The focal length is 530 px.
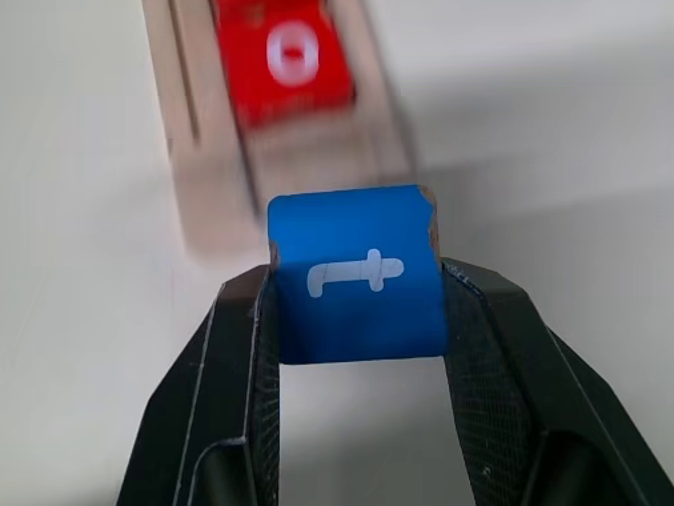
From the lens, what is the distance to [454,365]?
0.297 feet

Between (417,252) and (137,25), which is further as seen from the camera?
(137,25)

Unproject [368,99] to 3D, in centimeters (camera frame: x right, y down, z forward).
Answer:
(0.9, -4.6, 15.6)

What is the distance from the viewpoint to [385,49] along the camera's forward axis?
0.528 ft

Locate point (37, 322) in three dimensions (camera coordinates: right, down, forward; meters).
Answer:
(-0.082, 0.019, 0.140)

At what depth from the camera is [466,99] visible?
0.521ft

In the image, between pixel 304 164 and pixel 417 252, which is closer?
pixel 417 252

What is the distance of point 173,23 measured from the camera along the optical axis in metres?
0.156

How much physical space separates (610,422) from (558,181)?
106 millimetres

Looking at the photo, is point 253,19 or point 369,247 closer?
point 369,247

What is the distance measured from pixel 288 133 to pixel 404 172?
0.115 ft

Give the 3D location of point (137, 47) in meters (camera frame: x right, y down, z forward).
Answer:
(-0.062, -0.064, 0.158)

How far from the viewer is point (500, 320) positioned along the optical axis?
73mm

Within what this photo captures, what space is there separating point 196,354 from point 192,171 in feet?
0.295

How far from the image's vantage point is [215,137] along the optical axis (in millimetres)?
149

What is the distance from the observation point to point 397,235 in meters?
0.097

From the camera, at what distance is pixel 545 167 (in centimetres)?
15.5

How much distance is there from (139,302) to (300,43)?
87 millimetres

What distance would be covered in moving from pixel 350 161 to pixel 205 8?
6.7 centimetres

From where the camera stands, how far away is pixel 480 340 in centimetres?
7.6

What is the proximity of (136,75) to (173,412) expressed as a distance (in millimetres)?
126
